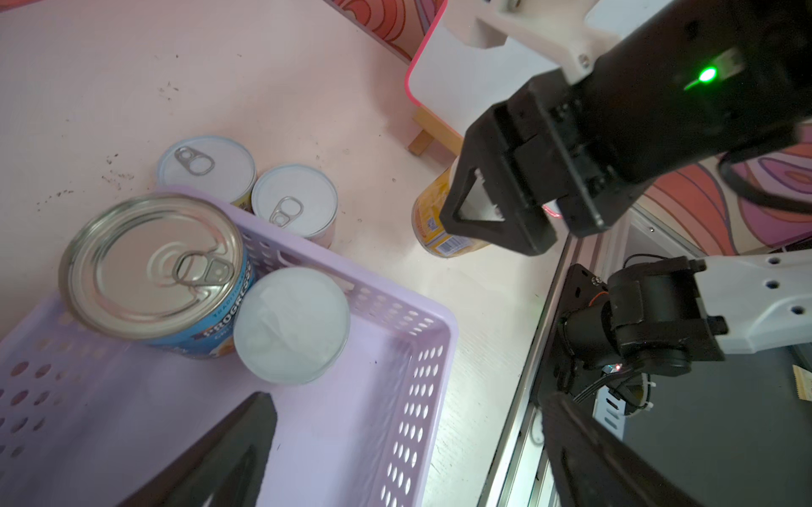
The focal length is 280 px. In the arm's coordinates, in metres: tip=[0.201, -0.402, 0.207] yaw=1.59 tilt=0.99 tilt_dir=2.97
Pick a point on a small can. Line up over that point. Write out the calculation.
Small can: at (292, 324)
Going straight down, the gripper lands at: (347, 411)
Offset right in the image ≈ -0.051 m
Offset up in the image ≈ 0.049 m
Image right, in the arm's axes = (cos(yaw), sin(yaw)) = (cos(1.59), sin(1.59)) = (-0.019, 1.000)
Image up, in the arm's axes = (-sin(yaw), cos(yaw)) = (-1.000, -0.019)
Move = offset right * image right + offset up * image up = -0.051 * (-0.019, 1.000) + 0.049 * (-1.000, -0.019) = (-0.048, -0.052) m
New position = tip + move = (0.201, -0.402) + (-0.048, -0.052) = (0.153, -0.454) m
Length of the move = sqrt((-0.048)^2 + (-0.052)^2) = 0.071 m
Lined up to begin with (within 0.02 m)? 0.071 >= 0.02, so no
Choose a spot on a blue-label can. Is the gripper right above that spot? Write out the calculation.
Blue-label can: at (153, 263)
Going straight down, the gripper lands at: (347, 411)
Offset right in the image ≈ -0.131 m
Offset up in the image ≈ 0.072 m
Image right, in the arm's axes = (cos(yaw), sin(yaw)) = (cos(1.59), sin(1.59)) = (-0.019, 1.000)
Image up, in the arm's axes = (-sin(yaw), cos(yaw)) = (-1.000, -0.019)
Move = offset right * image right + offset up * image up = -0.131 * (-0.019, 1.000) + 0.072 * (-1.000, -0.019) = (-0.070, -0.132) m
New position = tip + move = (0.201, -0.402) + (-0.070, -0.132) = (0.131, -0.534) m
Length of the move = sqrt((-0.070)^2 + (-0.132)^2) = 0.149 m
Lined up (within 0.02 m)? 0.149 >= 0.02, so no
